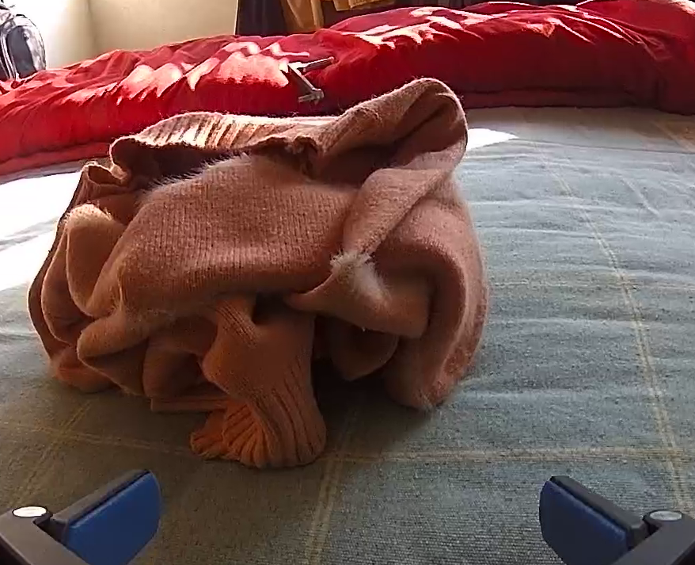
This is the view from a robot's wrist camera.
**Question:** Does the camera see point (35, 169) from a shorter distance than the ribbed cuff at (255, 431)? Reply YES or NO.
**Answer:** NO

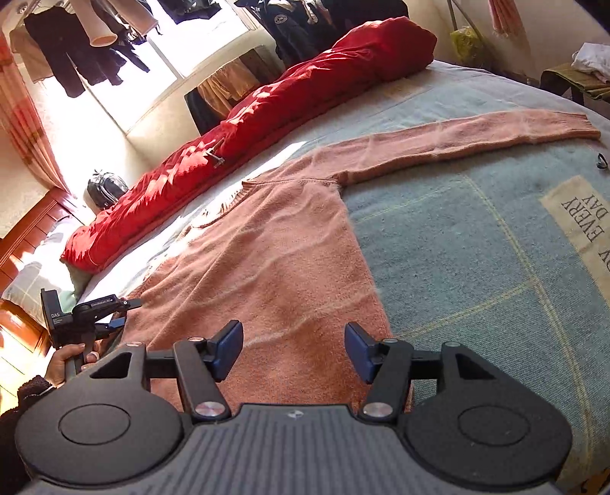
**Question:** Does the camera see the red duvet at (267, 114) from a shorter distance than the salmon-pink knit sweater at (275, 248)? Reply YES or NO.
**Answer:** NO

